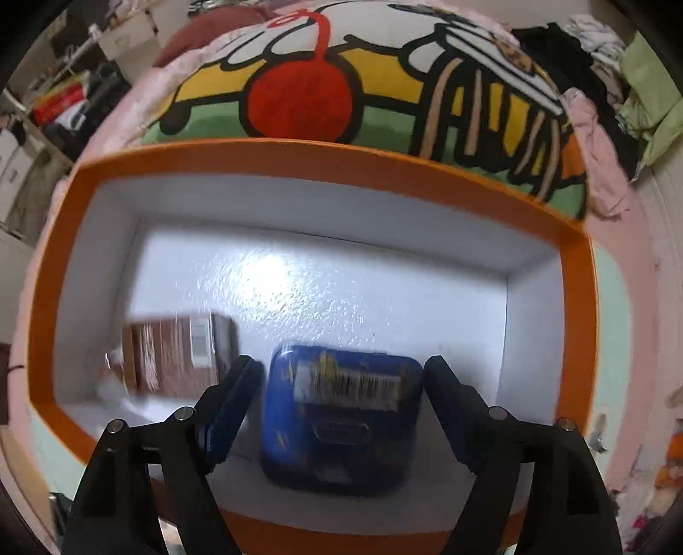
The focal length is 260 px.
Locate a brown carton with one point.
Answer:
(171, 354)

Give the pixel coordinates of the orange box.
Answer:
(299, 156)

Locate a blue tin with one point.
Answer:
(342,410)

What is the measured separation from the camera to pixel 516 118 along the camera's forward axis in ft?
0.363
